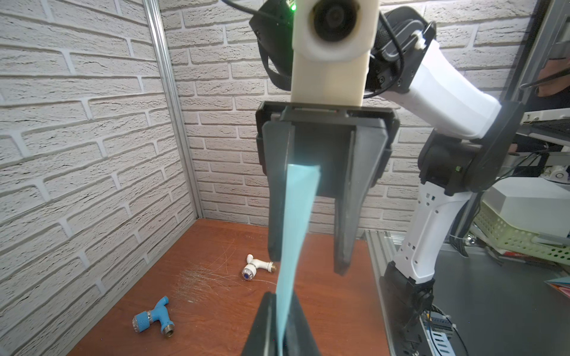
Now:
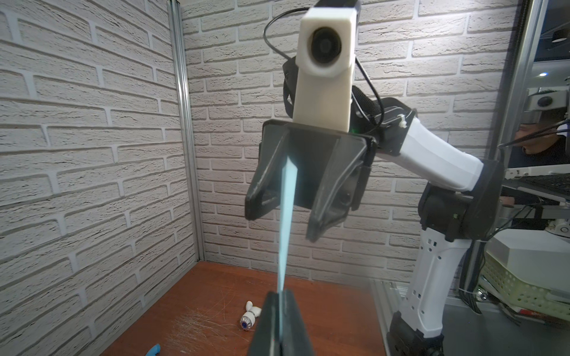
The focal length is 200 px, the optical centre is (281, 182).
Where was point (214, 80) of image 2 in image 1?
[192, 12]
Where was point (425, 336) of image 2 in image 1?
[417, 283]
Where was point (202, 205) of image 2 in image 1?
[195, 163]
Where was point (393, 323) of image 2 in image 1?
[387, 271]
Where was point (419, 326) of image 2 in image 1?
[412, 274]
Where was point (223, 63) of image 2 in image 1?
out of view
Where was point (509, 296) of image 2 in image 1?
[497, 240]
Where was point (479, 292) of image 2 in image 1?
[469, 237]
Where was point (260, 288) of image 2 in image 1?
[259, 241]
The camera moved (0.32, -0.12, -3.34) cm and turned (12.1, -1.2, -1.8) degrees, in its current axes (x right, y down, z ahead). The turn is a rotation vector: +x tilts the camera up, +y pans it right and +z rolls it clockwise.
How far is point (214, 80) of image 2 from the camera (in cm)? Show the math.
Same point in image 1: (192, 12)
Lens distortion: small, but non-square pixels can throw off triangulation
Depth by eye ≈ 73.4 cm
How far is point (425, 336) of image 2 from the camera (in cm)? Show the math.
Same point in image 1: (417, 283)
Lens distortion: small, but non-square pixels can throw off triangulation
Depth by eye ≈ 39.2 cm
